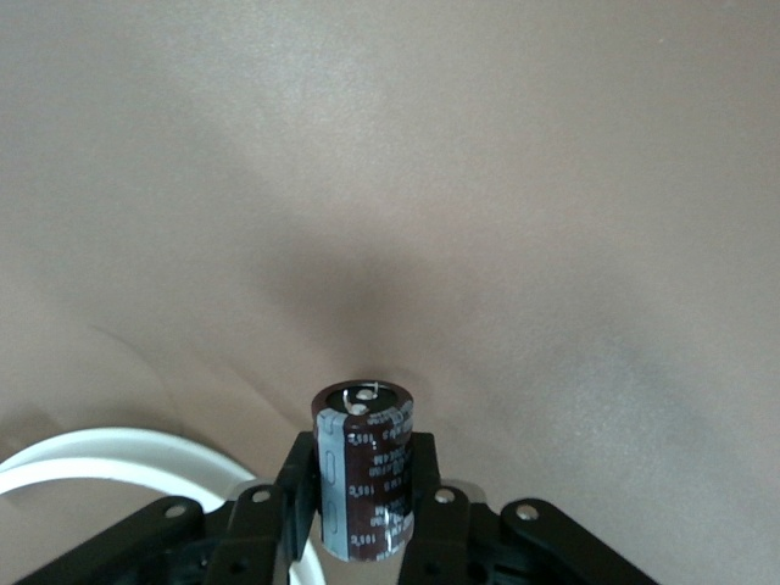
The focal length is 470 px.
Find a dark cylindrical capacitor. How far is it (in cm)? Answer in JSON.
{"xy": [361, 414], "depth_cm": 12.9}
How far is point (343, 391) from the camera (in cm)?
14.5
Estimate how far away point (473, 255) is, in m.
0.17
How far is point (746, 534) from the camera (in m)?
0.19
